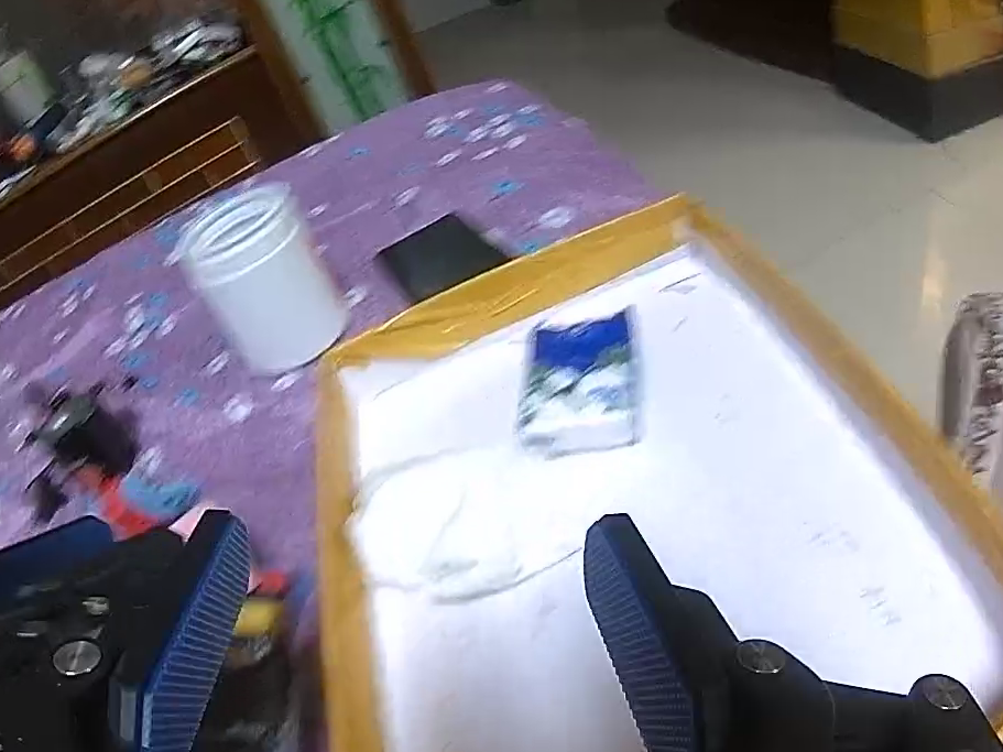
the blue-and-white soft packet located at (580, 389) width, estimated	57 mm
depth to the blue-and-white soft packet located at (580, 389)	307 mm
